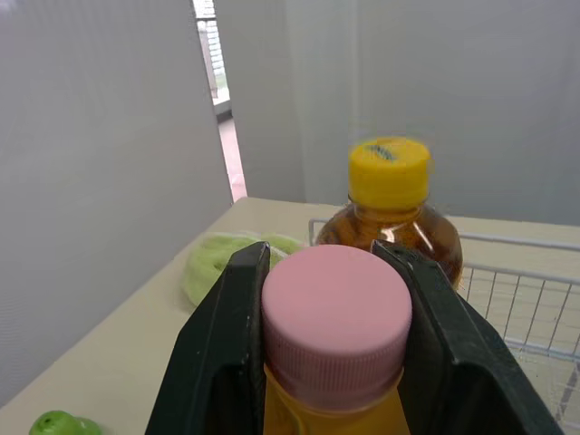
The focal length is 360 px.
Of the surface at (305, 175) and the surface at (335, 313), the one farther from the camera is the surface at (305, 175).
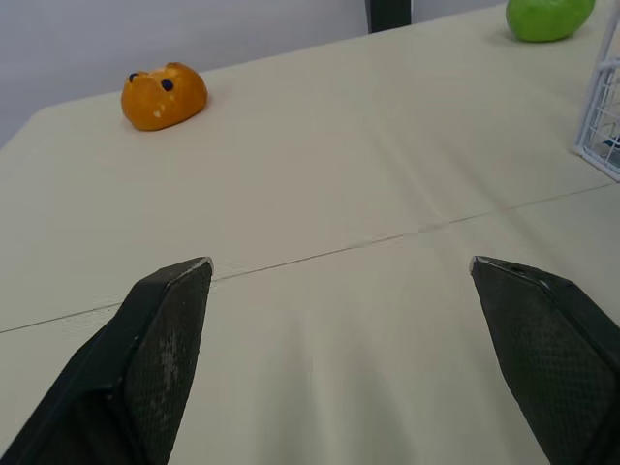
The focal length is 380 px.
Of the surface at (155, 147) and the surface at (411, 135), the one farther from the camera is the surface at (155, 147).
